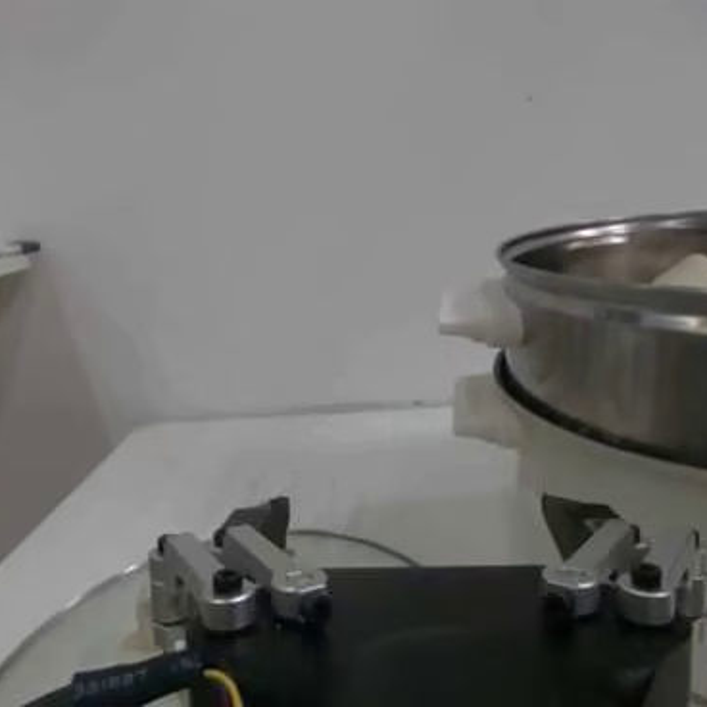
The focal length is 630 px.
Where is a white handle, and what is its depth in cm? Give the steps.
Pixel: (479, 312)
Edge pixels: (440, 313), (519, 313)
Size in pixels = 519 - 440 = 79 px
Actual size ~ 4.3 cm
Distance from the camera = focal length * actual size / size in pixels = 630 * 4.3 / 79 = 34.3 cm
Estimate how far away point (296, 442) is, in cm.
66.0
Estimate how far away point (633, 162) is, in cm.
63.7
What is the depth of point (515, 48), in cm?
60.8
